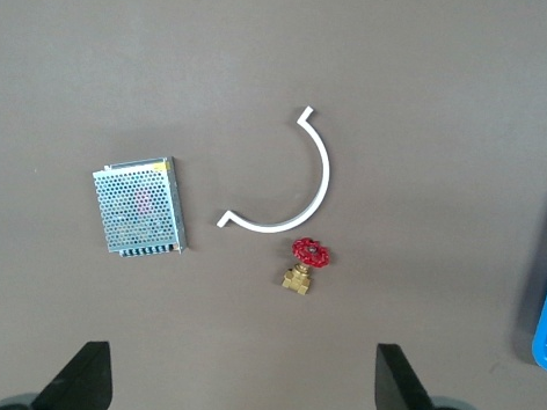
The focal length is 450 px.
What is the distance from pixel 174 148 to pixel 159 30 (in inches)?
6.15

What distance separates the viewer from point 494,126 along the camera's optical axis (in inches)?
23.00

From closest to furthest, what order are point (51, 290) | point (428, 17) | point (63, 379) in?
point (63, 379), point (428, 17), point (51, 290)

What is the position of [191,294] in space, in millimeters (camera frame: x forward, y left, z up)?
(646, 117, -129)

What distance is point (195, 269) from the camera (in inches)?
25.15

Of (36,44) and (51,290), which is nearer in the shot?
(36,44)

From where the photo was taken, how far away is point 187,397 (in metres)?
0.673

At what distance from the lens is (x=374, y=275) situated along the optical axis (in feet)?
2.053

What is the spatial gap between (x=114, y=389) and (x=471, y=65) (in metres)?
0.683

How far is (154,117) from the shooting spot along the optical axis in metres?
0.606

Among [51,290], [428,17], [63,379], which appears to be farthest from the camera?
[51,290]

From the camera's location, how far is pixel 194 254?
2.085 ft

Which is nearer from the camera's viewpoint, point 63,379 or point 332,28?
point 63,379

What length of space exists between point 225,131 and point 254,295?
0.769ft

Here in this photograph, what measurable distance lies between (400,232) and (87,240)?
0.440 m

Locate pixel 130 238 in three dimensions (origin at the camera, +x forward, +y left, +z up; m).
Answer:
(0.610, 0.195, -0.045)

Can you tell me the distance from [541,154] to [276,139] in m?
0.350

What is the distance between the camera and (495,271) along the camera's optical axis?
616 millimetres

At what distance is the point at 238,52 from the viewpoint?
1.922ft

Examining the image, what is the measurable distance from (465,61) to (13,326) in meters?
0.740

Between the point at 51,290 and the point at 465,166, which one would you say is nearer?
the point at 465,166

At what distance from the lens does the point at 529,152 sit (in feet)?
1.927

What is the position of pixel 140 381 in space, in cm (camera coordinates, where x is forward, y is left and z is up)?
(67.3, 19.9, -26.5)
